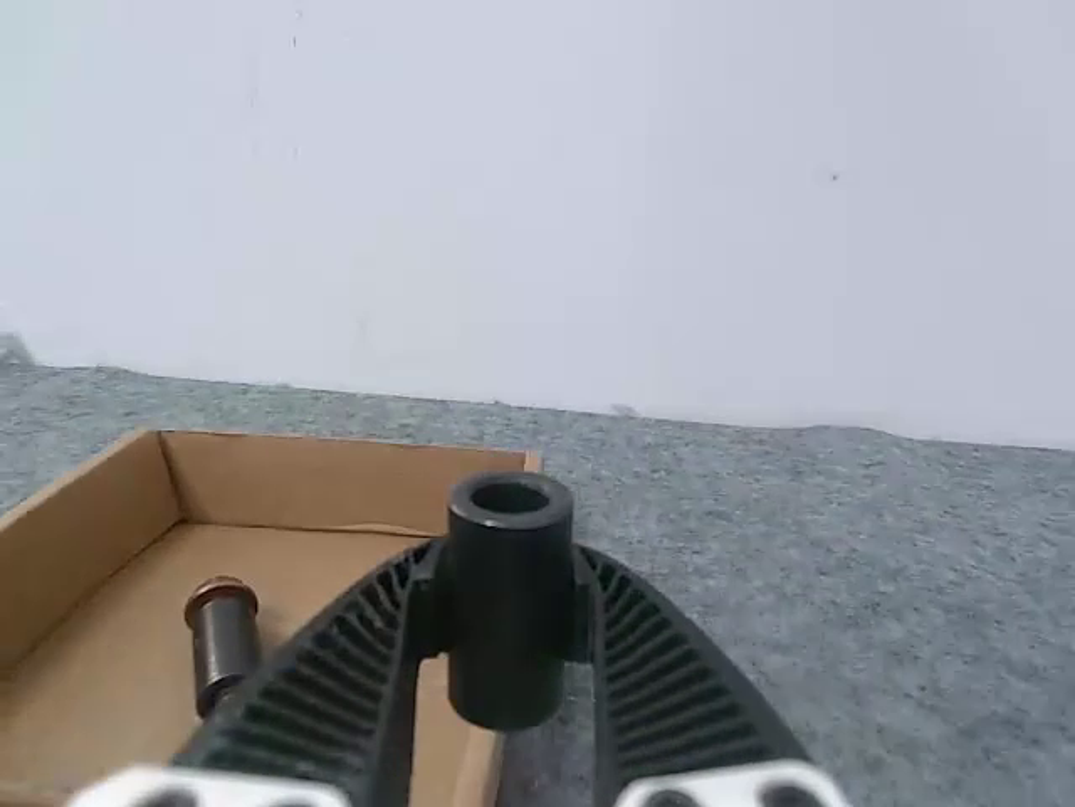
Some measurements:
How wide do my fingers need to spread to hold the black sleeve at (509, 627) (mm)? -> 20 mm
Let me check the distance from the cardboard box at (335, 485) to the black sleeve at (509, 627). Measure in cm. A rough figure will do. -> 20 cm
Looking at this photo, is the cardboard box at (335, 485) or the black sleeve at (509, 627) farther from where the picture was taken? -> the cardboard box
